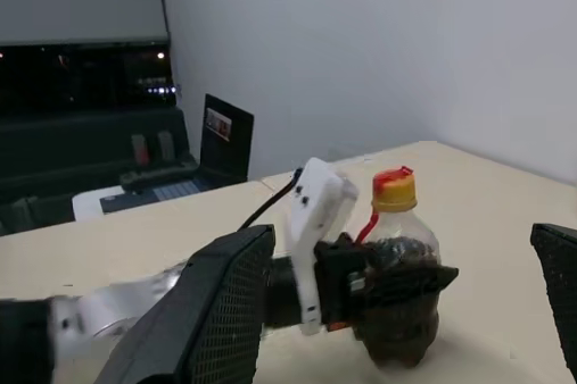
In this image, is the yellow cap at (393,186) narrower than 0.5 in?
No

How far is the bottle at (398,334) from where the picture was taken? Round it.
~13 in

